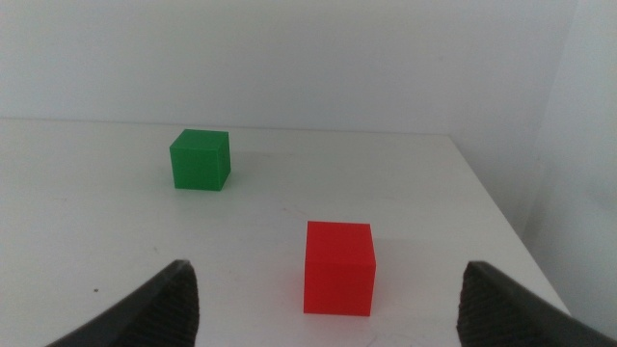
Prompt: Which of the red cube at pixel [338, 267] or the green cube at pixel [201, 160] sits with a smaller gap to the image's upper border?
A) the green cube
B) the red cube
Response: A)

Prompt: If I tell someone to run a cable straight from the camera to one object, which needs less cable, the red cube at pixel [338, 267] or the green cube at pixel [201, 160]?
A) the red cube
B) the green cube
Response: A)

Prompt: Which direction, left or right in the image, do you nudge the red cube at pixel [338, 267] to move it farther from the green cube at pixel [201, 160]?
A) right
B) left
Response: A)

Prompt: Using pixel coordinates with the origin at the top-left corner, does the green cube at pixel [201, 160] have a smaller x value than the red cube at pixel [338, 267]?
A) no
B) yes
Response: B)

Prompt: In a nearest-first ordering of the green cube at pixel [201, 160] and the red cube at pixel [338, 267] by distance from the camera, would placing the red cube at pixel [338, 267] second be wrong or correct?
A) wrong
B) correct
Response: A)

